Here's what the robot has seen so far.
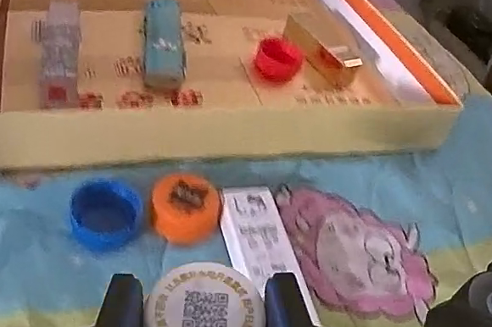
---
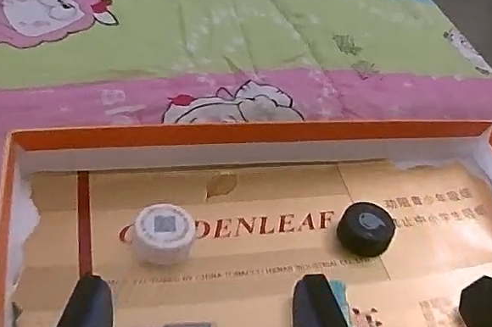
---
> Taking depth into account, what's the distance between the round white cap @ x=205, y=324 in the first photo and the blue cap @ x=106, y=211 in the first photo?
The distance is about 11.1 centimetres.
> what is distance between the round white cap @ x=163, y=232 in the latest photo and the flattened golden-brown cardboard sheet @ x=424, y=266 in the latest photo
It comes to 13.9 centimetres.
